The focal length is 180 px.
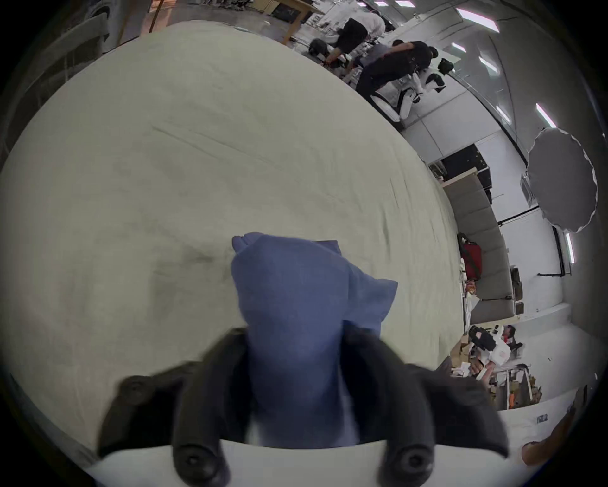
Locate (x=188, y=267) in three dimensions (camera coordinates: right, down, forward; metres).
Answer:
(-0.097, 0.020, 0.131)

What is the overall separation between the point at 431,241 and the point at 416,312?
29.5cm

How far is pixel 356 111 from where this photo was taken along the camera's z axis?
0.486m

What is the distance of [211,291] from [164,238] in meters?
0.062

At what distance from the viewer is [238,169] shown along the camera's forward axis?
0.604 ft

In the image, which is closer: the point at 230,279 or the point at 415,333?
the point at 230,279

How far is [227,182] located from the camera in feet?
0.567

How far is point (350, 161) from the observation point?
1.065ft

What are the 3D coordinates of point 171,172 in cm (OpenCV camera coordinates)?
(-13.4, -7.3, 14.0)

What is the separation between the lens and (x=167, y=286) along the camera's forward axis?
4.58 inches

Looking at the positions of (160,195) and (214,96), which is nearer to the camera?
(160,195)

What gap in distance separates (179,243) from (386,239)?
0.315m

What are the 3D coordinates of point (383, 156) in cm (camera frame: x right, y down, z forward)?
(23.3, -25.8, 45.9)

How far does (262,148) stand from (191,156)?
0.093 m

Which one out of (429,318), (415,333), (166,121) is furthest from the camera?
(429,318)

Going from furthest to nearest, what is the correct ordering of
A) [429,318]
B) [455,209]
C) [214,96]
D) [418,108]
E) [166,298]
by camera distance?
1. [418,108]
2. [455,209]
3. [429,318]
4. [214,96]
5. [166,298]

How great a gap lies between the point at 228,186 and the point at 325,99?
16.61 inches

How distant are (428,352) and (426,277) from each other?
7.63 inches

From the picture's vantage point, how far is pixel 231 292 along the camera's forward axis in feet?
0.479

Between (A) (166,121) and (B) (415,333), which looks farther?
(B) (415,333)

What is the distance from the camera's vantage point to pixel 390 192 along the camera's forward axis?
1.293 feet

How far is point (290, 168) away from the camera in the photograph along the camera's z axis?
22.9 cm

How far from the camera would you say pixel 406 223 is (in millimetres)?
395
